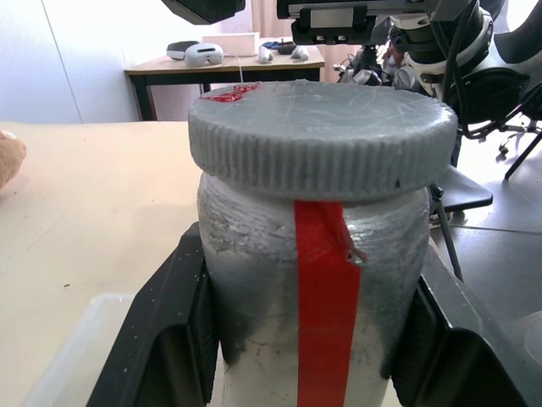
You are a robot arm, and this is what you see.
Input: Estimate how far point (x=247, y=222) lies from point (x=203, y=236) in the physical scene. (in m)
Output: Looks like 0.013 m.
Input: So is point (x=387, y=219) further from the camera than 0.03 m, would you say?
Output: yes
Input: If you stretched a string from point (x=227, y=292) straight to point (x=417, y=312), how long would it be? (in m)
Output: It's about 0.037 m.
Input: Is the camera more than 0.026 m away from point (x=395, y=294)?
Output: yes
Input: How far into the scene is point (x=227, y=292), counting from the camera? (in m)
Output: The camera is 0.064 m from point (x=227, y=292).
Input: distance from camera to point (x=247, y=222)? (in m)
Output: Close to 0.058 m.
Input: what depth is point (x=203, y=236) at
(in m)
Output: The depth is 0.066 m.
